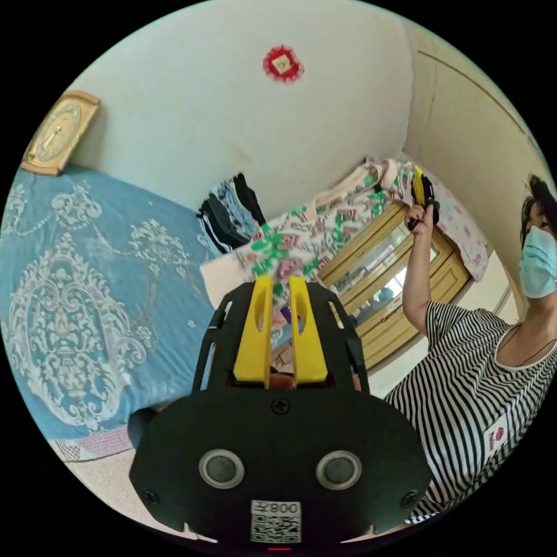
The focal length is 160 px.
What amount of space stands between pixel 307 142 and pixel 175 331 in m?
1.386

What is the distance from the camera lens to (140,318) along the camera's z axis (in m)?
0.394

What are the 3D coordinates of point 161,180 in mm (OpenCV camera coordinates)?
(-618, -528, 602)

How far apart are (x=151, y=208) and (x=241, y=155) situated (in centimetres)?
59.6

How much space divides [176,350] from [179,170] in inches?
33.46

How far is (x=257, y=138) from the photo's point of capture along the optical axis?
0.734 m

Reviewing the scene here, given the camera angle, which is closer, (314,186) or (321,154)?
(321,154)

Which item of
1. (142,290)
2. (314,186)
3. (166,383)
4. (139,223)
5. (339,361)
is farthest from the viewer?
(314,186)

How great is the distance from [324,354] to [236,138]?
41.46 inches

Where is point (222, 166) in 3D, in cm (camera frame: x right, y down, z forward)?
(-34.2, -67.2, 77.0)

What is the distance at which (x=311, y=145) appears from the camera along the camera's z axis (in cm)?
96.0

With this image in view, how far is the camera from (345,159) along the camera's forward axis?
1.257 metres

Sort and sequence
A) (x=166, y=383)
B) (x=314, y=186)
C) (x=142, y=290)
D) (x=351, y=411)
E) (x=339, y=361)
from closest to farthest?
(x=351, y=411) → (x=339, y=361) → (x=166, y=383) → (x=142, y=290) → (x=314, y=186)

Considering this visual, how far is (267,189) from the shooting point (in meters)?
1.111

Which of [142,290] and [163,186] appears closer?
[142,290]

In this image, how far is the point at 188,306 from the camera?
612 millimetres

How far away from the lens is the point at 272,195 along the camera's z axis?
119.7 cm

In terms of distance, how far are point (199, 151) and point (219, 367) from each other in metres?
0.986

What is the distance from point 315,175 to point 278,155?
48.3 cm

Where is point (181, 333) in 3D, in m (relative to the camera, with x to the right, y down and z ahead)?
(-0.354, 0.182, 0.501)

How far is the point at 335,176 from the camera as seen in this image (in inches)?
55.20

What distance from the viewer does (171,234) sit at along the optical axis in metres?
0.764
